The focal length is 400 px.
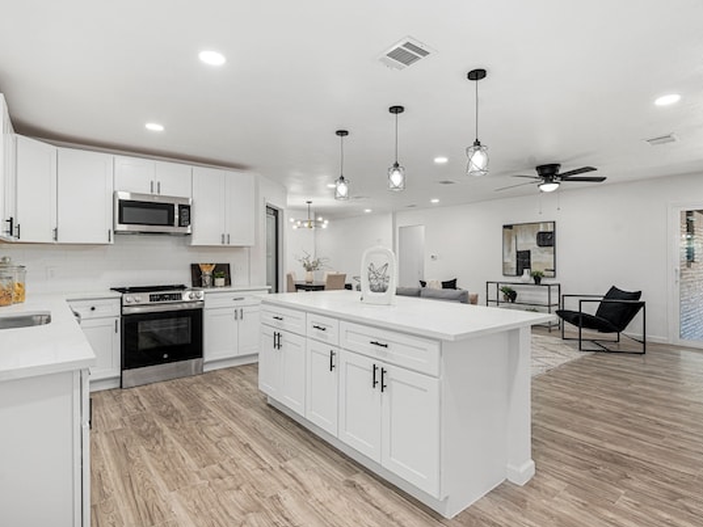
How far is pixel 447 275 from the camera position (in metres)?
8.92

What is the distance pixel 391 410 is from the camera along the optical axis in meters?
2.11

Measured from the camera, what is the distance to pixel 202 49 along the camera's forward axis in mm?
2304

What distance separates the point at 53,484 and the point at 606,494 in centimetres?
254

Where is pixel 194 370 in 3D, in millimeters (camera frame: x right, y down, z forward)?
(-1691, 1154, 4288)

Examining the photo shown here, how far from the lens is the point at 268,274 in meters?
6.13

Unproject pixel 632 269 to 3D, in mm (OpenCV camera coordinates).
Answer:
(4428, 94, 6207)

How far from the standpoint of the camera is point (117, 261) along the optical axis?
14.5 feet

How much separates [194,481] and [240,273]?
3.28 m

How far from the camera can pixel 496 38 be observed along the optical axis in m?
2.18

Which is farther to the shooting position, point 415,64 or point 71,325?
point 415,64

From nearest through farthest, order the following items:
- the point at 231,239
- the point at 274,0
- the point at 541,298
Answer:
the point at 274,0, the point at 231,239, the point at 541,298

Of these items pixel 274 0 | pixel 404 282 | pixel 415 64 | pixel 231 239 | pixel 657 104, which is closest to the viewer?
pixel 274 0

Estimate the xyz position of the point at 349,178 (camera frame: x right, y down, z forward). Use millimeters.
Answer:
(-30, -1249, 5879)

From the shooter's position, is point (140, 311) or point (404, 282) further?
point (404, 282)

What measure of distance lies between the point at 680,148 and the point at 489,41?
3.46m

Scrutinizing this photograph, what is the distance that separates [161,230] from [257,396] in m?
2.07

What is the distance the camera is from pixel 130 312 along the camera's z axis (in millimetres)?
3882

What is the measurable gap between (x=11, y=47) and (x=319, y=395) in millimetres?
2757

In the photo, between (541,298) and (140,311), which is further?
(541,298)

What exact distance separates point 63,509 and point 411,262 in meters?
9.14

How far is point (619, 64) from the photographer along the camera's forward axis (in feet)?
8.09

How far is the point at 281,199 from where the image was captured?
6.35 m
